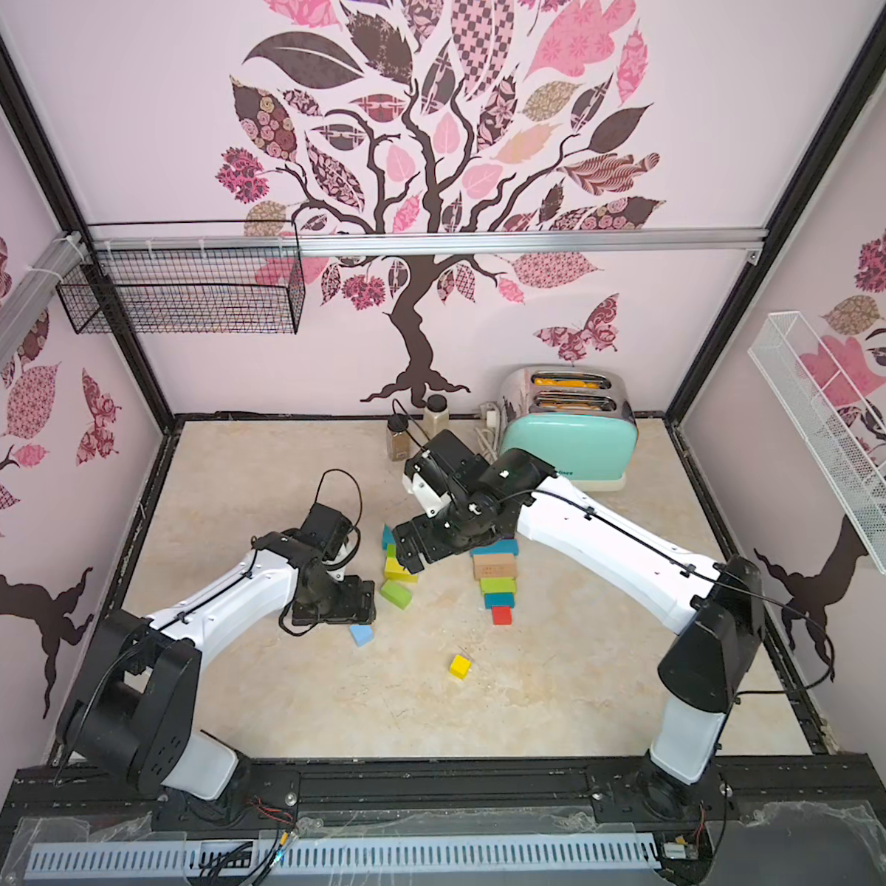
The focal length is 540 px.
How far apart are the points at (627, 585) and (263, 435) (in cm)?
90.4
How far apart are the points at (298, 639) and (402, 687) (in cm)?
19.4
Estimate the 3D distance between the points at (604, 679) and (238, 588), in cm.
62.3
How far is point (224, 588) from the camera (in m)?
0.545
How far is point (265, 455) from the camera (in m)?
1.187
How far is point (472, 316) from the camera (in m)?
1.087
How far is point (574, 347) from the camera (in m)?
1.151
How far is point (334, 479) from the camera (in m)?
1.135
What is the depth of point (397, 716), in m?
0.828
